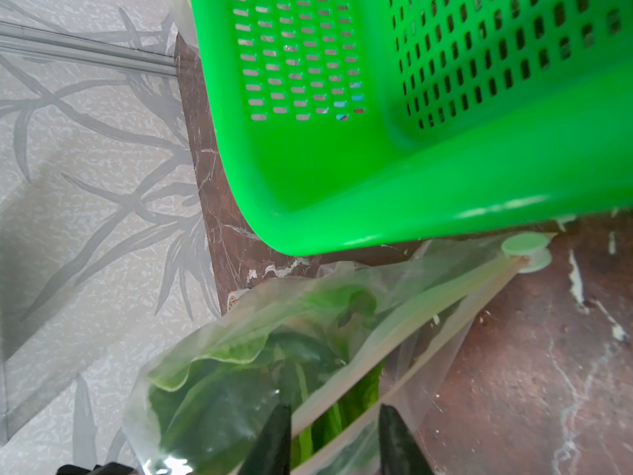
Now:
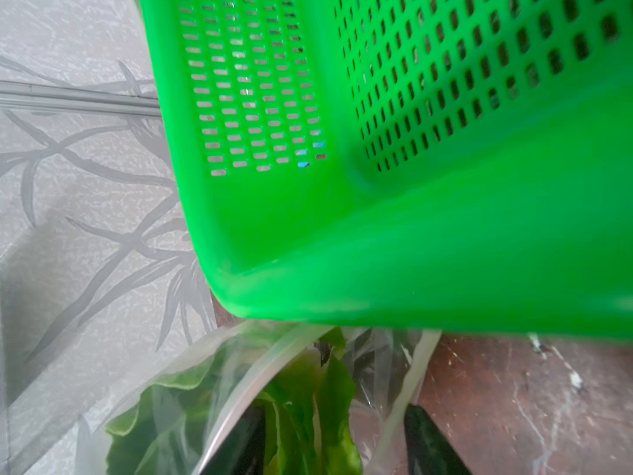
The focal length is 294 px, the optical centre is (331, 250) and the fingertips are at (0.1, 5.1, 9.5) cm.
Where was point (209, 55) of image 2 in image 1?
out of view
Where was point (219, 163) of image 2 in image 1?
[259, 106]
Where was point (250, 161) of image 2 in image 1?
[290, 108]
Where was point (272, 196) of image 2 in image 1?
[311, 146]
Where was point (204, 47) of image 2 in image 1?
out of view
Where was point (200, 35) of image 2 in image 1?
out of view
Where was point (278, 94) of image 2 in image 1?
[319, 40]
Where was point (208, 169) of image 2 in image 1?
[248, 112]
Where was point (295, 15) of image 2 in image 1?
out of view
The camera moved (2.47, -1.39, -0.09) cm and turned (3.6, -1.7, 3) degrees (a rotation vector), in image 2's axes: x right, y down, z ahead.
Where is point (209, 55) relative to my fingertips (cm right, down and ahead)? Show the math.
In image 1: out of view, so can't triangulate
Depth by eye ≈ 16.3 cm
Right of the camera ≈ -6.8 cm
Down from the camera ≈ -10.1 cm
Offset = (right, down, depth) − fingertips = (-6.8, -10.1, 16.3) − (0.1, 5.1, 9.5) = (-6.9, -15.2, 6.8) cm
Would the fingertips close on that exact spot? no
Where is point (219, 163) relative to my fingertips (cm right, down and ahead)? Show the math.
In image 1: (259, 106)
Lens distortion: small
With the camera's turn undone = (259, 106) rotated by (-3.6, 1.7, -3) degrees = (263, 133)
Shift in x = 263 − 219 = 44 px
Pixels from centre = 263 − 331 = -68 px
Depth = (focal length × move right − pixels from centre × move ahead) ÷ shift = (294 × 2.47 − (-68) × (-0.09)) ÷ 44 = (726.18 − 6.12) ÷ 44 = 720.06 ÷ 44 = 16.4 cm
Right of the camera ≈ -6.3 cm
Down from the camera ≈ -4.6 cm
Offset = (right, down, depth) − fingertips = (-6.3, -4.6, 16.4) − (0.1, 5.1, 9.5) = (-6.4, -9.7, 6.9) cm
Would the fingertips close on that exact spot? no
